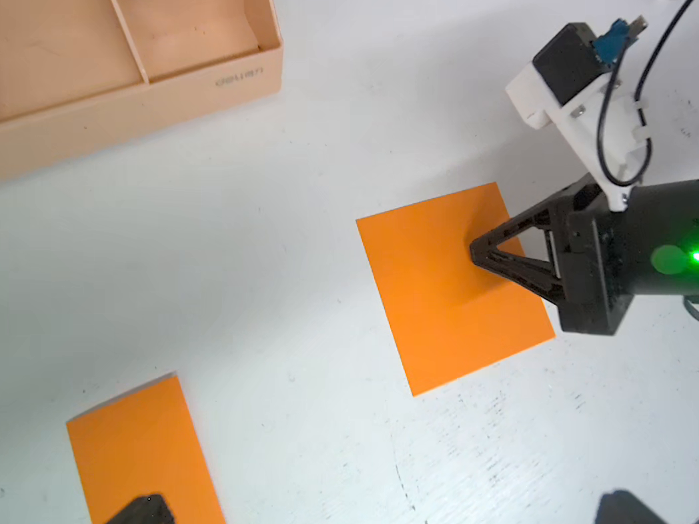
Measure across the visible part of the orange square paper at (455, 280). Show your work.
Physical size ≈ 11.7 cm
Opposite edges: (429, 201), (484, 366)
Size in pixels = √((484 - 429)² + (366 - 201)²) = 174 px
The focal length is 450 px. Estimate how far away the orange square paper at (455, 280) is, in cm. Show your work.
Depth = focal length · physical size / size in pixels = 450 · 11.7 / 174 = 30.3 cm
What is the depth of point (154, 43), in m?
0.296
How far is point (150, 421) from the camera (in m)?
0.252
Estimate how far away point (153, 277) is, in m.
0.271
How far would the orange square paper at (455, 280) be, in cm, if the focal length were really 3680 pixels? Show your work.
Depth = focal length · physical size / size in pixels = 3680 · 11.7 / 174 = 247.4 cm
